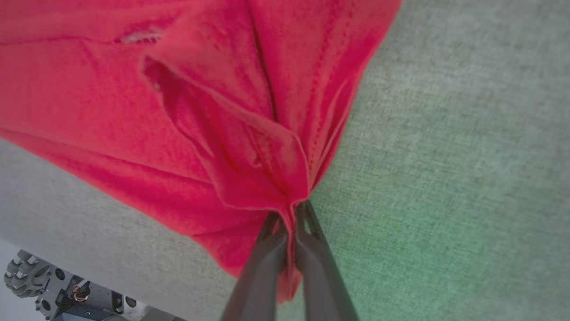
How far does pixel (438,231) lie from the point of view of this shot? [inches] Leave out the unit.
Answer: 3.1
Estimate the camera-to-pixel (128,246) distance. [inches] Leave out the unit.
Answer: 4.8
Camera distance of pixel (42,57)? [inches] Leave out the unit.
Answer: 3.6
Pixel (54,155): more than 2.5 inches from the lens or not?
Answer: yep
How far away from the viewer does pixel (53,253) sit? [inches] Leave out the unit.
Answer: 5.5
